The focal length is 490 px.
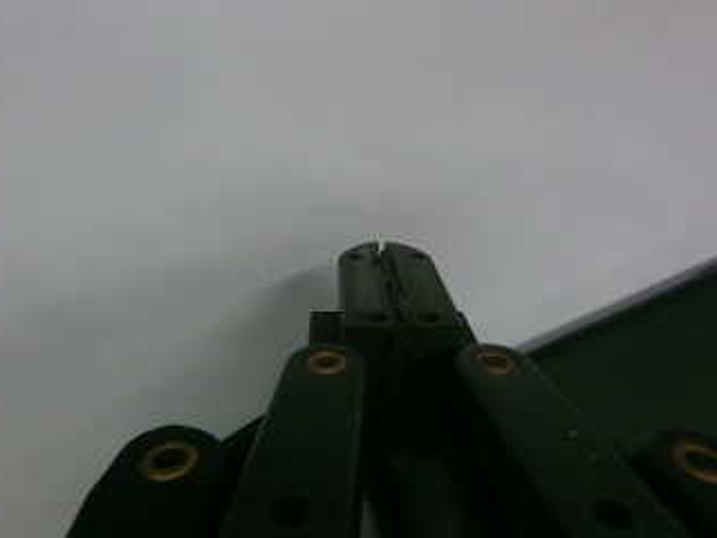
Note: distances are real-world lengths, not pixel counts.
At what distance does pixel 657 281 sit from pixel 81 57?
16.1 centimetres

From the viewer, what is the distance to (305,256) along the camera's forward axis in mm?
114

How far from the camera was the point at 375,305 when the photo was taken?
3.10 inches

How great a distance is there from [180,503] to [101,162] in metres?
0.098

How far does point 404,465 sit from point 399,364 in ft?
0.058

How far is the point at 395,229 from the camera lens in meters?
0.120

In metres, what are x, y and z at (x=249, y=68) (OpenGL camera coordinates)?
(-0.031, 0.058, -0.138)

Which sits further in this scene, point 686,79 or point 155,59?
point 686,79

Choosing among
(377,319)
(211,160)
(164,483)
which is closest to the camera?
(164,483)

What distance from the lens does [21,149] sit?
117mm

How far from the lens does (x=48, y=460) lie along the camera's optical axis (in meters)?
0.088

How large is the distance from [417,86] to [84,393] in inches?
4.59

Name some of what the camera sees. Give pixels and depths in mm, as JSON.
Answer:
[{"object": "black phone case", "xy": [693, 337], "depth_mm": 106}]

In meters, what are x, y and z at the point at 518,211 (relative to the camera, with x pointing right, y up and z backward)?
(0.041, 0.015, -0.126)

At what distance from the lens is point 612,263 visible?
0.404ft

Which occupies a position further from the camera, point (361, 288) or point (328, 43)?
point (328, 43)

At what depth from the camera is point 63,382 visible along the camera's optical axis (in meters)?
0.095

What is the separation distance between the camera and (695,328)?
10.7 centimetres
